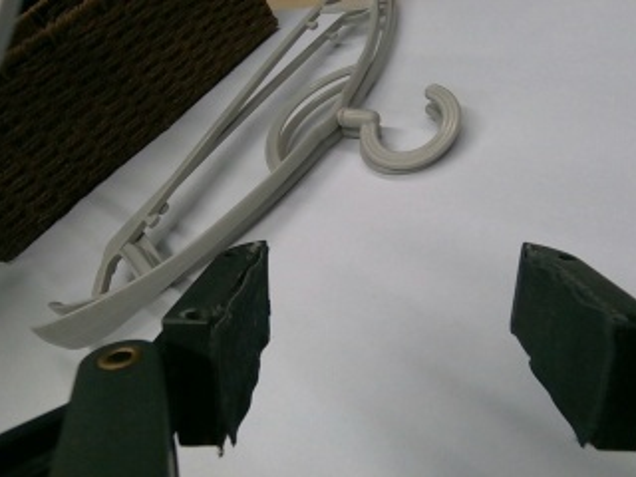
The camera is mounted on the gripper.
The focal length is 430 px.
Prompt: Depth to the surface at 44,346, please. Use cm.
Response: 30.8 cm

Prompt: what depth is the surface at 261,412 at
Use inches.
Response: 8.0 in

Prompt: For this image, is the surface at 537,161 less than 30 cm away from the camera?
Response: yes

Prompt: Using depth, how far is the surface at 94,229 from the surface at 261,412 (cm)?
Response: 25.9 cm

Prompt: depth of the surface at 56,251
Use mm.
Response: 387 mm

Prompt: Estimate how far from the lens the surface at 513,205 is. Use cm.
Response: 21.4 cm

